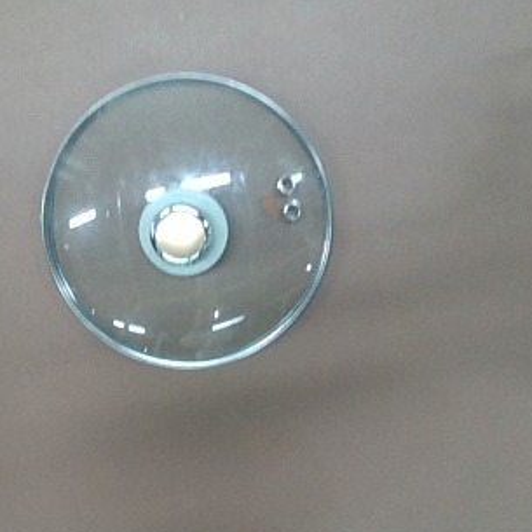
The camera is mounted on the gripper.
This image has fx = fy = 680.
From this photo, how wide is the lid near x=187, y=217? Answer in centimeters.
23.9
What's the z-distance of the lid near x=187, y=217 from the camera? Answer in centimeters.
51.5
